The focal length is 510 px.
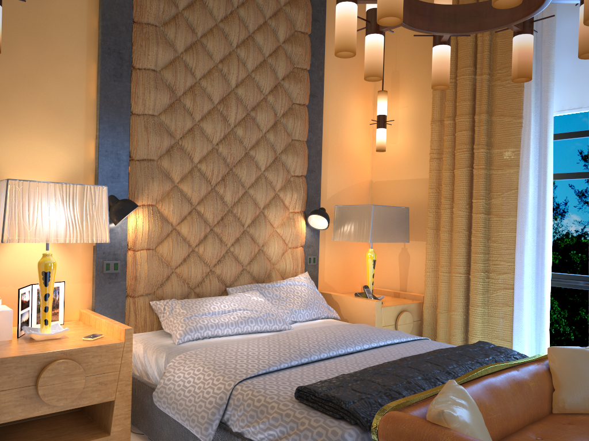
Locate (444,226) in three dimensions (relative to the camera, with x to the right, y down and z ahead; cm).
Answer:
(118, -4, 400)

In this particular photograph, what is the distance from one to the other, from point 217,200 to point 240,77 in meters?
0.93

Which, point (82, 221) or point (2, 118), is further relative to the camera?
point (2, 118)

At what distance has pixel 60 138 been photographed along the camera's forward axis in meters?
3.04

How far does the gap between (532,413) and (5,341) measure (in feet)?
8.36

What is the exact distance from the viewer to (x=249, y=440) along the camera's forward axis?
215cm

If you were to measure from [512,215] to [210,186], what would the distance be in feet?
7.13

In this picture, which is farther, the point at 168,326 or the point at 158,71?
the point at 158,71

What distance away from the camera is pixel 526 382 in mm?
2344

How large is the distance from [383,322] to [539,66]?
7.12ft

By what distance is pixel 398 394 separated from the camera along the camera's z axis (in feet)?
6.75

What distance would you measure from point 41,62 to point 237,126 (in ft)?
4.39

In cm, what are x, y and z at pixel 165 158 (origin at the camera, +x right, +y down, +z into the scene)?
(-85, -48, 339)

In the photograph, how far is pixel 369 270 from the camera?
167 inches

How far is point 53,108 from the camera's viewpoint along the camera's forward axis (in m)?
3.00

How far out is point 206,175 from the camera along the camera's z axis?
3608 mm

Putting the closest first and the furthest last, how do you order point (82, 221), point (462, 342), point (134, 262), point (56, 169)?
point (82, 221) < point (56, 169) < point (134, 262) < point (462, 342)

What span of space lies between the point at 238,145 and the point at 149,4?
109 cm

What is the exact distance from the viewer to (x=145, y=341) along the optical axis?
3081mm

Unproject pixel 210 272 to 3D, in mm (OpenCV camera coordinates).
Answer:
(-599, 296, 3652)

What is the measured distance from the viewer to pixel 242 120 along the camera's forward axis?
150 inches

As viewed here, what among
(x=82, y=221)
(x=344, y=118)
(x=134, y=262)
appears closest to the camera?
(x=82, y=221)

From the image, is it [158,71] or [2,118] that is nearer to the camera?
[2,118]
